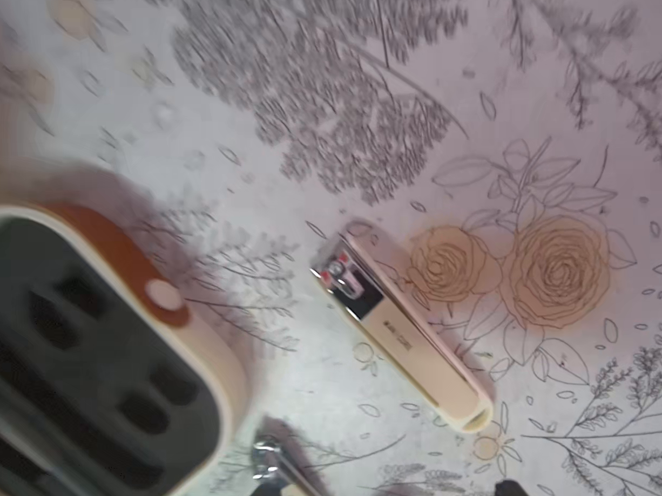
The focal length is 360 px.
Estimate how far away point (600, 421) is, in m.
0.150
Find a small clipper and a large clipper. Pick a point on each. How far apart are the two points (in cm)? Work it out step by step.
Small clipper: at (304, 488), depth ≈ 15.0 cm
Large clipper: at (405, 332), depth ≈ 12.6 cm
Gap across the image ≈ 7.4 cm
Depth gap = 15.0 - 12.6 = 2.4 cm
Straight-line distance = √(gap across the image² + depth gap²) = √(7.4² + 2.4²) = 7.8 cm
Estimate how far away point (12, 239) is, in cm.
11.9
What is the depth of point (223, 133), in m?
0.123
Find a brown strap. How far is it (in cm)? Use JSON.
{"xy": [142, 263], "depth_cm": 12.8}
